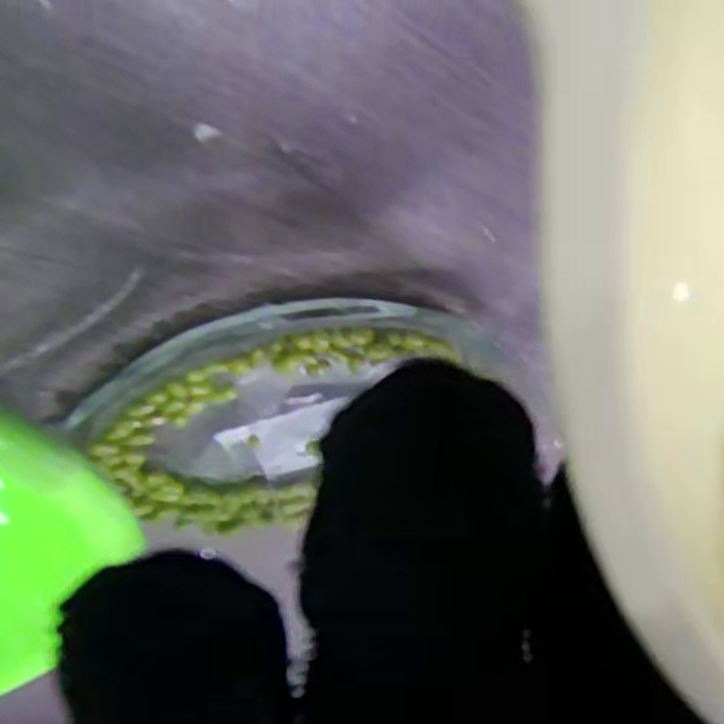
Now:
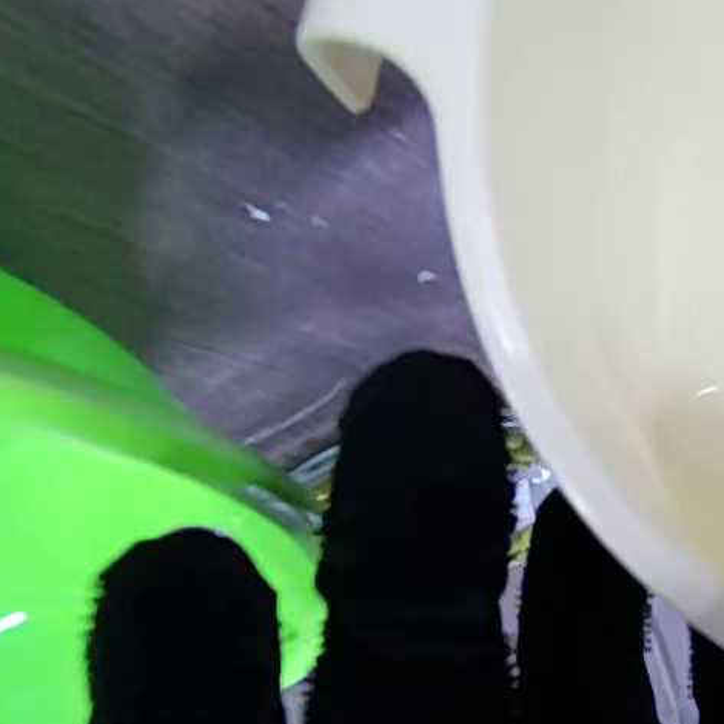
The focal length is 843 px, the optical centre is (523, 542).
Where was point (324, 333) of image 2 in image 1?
[95, 211]
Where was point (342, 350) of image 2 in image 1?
[125, 231]
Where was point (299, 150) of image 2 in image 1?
out of view
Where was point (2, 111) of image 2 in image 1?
out of view
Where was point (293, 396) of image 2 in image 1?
[77, 293]
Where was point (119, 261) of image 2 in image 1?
out of view
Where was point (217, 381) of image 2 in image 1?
out of view
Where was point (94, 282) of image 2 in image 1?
out of view
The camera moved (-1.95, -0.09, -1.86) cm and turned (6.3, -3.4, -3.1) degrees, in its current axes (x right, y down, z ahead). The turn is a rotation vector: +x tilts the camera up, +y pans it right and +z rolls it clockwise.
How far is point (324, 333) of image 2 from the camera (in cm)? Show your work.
Same point in image 1: (95, 211)
Lens distortion: small
Without the rotation = (95, 211) rotated by (-6.3, 3.4, 3.1) degrees = (185, 301)
Shift in x = 185 - 324 = -139 px
Pixels from centre = 185 - 523 = -338 px
Depth = (focal length · move right - pixels from centre · move ahead) / shift = (843 · (-1.95) - (-338) · (-1.86)) / (-139) = (-1643.85 - 628.68) / (-139) = -2272.53 / (-139) = 16.3 cm
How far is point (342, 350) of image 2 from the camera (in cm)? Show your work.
Same point in image 1: (125, 231)
Lens distortion: small
Without the rotation = (125, 231) rotated by (-6.3, 3.4, 3.1) degrees = (211, 321)
Shift in x = 211 - 342 = -131 px
Pixels from centre = 211 - 523 = -312 px
Depth = (focal length · move right - pixels from centre · move ahead) / shift = (843 · (-1.95) - (-312) · (-1.86)) / (-131) = (-1643.85 - 580.32) / (-131) = -2224.17 / (-131) = 17.0 cm
